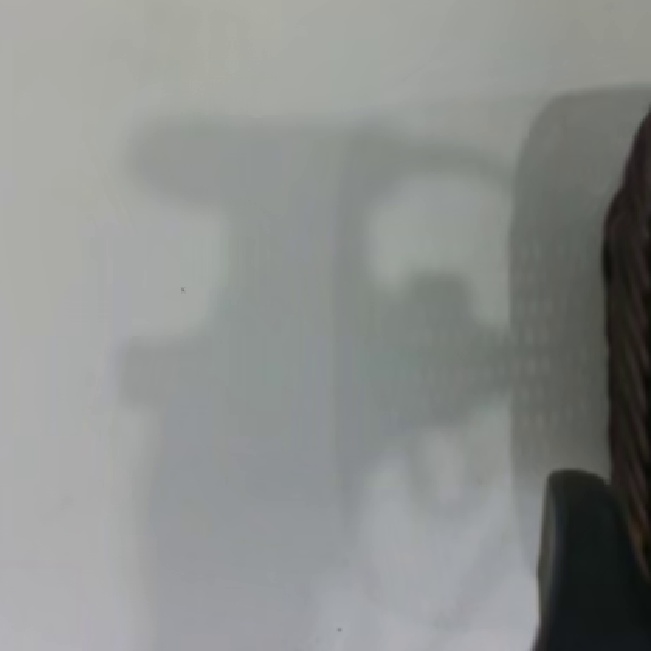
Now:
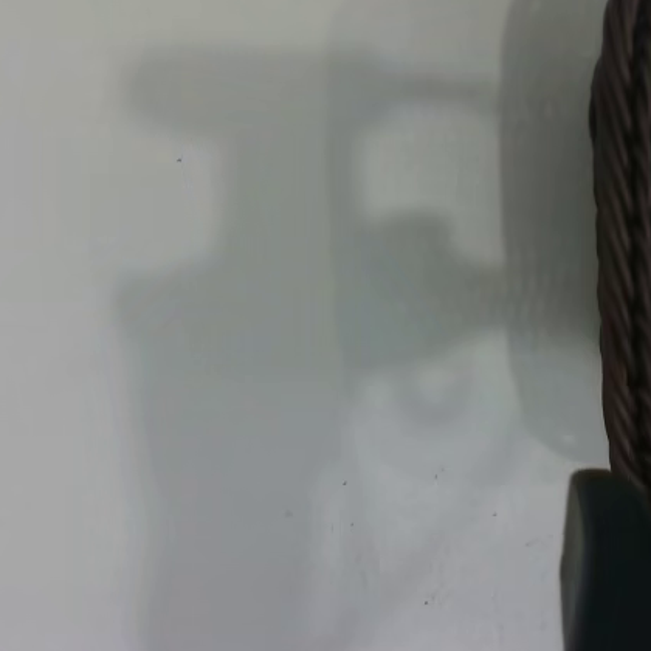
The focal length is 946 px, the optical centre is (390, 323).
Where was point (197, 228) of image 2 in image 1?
[198, 349]
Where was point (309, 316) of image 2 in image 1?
[307, 443]
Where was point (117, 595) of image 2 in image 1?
out of view
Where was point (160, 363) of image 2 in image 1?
[150, 487]
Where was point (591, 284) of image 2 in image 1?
[600, 421]
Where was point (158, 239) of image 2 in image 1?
[157, 358]
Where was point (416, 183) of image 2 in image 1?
[423, 311]
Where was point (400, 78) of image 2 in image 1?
[412, 206]
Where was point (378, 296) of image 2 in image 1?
[380, 425]
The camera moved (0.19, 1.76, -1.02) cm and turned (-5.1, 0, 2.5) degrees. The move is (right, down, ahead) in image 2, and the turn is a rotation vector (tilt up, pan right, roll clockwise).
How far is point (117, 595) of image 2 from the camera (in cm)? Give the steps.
Same point in image 1: out of view, so can't triangulate
Estimated depth ≈ 38.7 cm
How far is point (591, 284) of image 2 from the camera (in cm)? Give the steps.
Same point in image 1: (600, 421)
Lens distortion: small
Corrected for the turn = (600, 421) rotated by (5.1, 0, -2.5) degrees = (601, 327)
Shift in y = 327 - 284 = 43 px
Pixels from centre = 327 - 323 = 4 px
Depth = (focal length * move down - pixels from centre * move ahead) / shift = (946 * 1.76 - 4 * (-1.02)) / 43 = (1664.96 - (-4.08)) / 43 = 1669.04 / 43 = 38.8 cm
